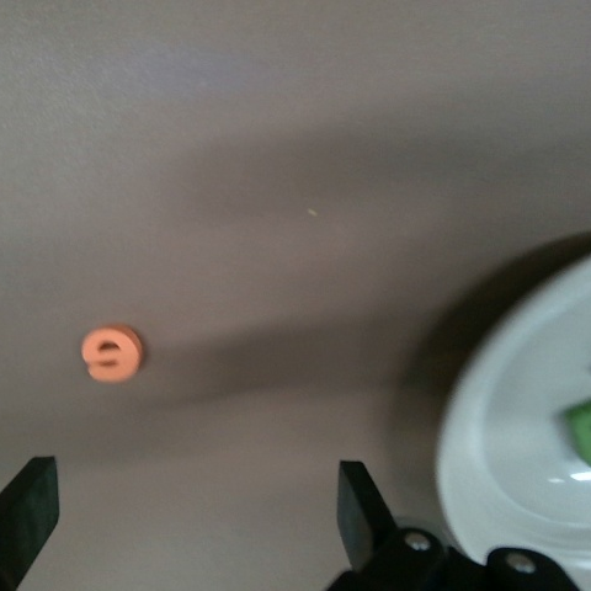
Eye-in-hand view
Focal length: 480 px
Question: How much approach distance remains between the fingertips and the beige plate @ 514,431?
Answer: The along-axis distance from the fingertips to the beige plate @ 514,431 works out to 5.6 cm.

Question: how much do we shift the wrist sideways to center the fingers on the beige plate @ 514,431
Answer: Taken left-right from the claw, the beige plate @ 514,431 is located 14.3 cm to the right.

